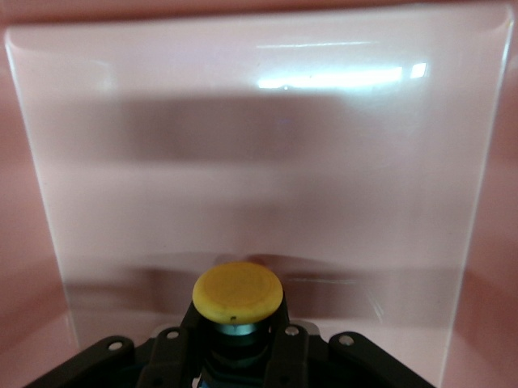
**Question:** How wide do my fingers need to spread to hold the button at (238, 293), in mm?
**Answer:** About 40 millimeters.

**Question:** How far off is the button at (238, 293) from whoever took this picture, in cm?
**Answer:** That's 13.7 centimeters.

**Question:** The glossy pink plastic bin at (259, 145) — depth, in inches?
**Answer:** 5.7 inches from the camera.

